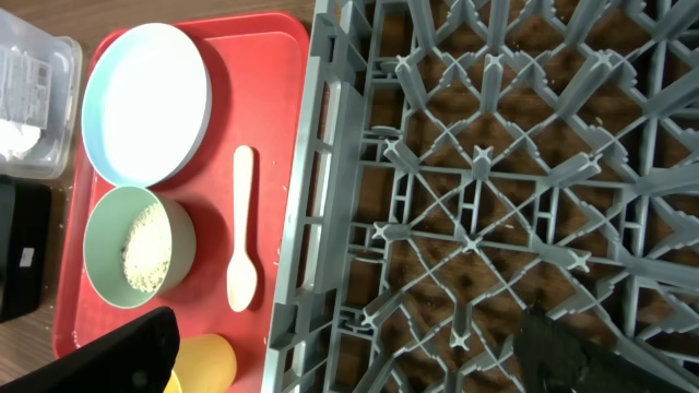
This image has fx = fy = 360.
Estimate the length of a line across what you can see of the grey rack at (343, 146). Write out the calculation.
Physical span: about 25.1 cm
Edge pixels: (291, 196), (665, 196)
Span in the image = 665 - 291 = 374 px
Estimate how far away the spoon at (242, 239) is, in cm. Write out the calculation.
Physical span: about 15.9 cm
Edge pixels: (242, 145), (242, 310)
Span in the image = 310 - 145 = 165 px
Distance = focal length * physical span / span in the image = 360 * 15.9 / 165 = 34.7 cm
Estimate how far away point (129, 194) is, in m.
0.36
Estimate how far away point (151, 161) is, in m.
0.40
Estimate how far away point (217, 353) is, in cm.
32.4
